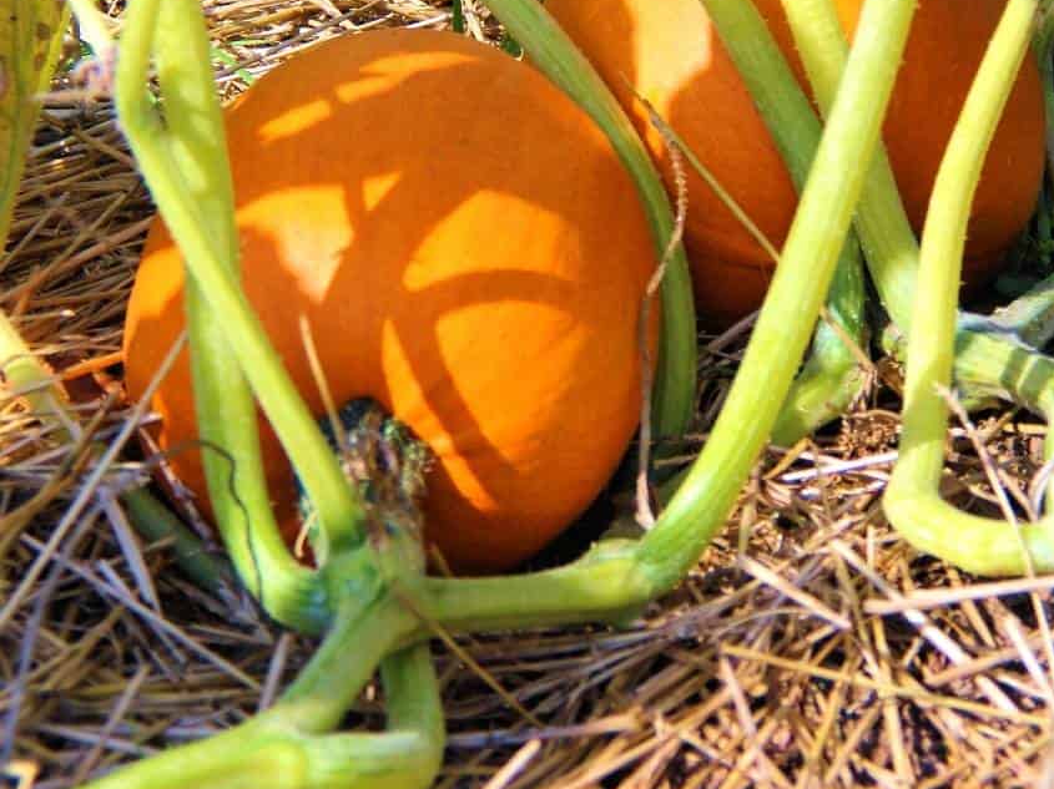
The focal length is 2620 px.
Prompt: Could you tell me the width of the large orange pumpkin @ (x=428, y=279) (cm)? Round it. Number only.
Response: 23

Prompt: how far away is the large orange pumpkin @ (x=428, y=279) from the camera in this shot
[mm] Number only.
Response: 1103

